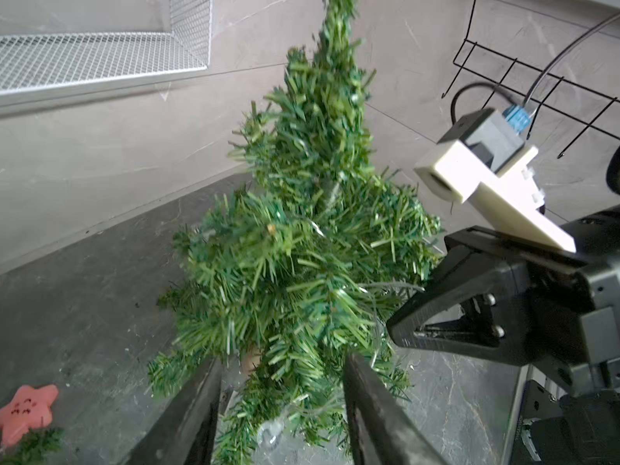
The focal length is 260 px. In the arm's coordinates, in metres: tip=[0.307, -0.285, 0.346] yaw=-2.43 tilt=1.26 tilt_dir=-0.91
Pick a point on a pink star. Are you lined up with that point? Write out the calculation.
Pink star: pixel (22, 409)
Spot straight below the gripper: (246, 448)
Gap right in the image ≈ -0.258 m
Gap up in the image ≈ 0.042 m
Image right, in the arm's axes = (cos(yaw), sin(yaw)) = (cos(-2.43), sin(-2.43)) = (-0.757, -0.653)
Image up, in the arm's axes = (-sin(yaw), cos(yaw)) = (0.653, -0.757)
Move = gap right * image right + gap up * image up = -0.258 * (-0.757, -0.653) + 0.042 * (0.653, -0.757) = (0.223, 0.137) m
Target = tip + move = (0.307, -0.285) + (0.223, 0.137) = (0.530, -0.148) m
Distance to move = sqrt(0.223^2 + 0.137^2) = 0.262 m
Lined up (within 0.02 m)? 0.262 >= 0.02, so no
